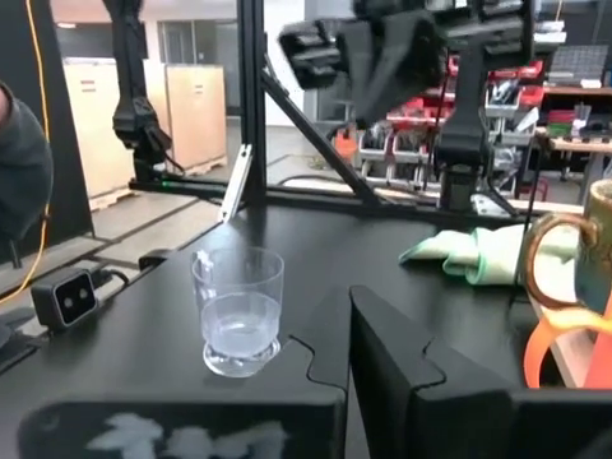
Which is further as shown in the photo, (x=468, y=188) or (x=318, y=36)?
(x=468, y=188)

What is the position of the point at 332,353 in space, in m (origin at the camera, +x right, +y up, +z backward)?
(0.004, -0.021, -0.069)

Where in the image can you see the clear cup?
(239, 313)

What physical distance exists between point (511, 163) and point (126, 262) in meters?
2.180

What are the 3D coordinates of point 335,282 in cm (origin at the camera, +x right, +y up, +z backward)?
(3.5, -6.1, -48.1)

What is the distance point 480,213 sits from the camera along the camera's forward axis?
2.146 feet

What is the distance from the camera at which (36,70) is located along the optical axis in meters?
2.237

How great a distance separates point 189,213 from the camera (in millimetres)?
3210

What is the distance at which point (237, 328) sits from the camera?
328mm

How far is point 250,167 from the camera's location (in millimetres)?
740

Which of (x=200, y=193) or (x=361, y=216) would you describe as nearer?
(x=361, y=216)

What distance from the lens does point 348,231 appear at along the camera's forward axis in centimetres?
62.8

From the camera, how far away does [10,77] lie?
2.127m

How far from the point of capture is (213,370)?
339mm

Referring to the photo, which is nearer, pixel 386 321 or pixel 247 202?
pixel 386 321

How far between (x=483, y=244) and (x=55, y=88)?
2639 mm

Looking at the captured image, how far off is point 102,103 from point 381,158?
205.2 centimetres

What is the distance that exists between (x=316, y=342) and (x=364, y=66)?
0.837 ft
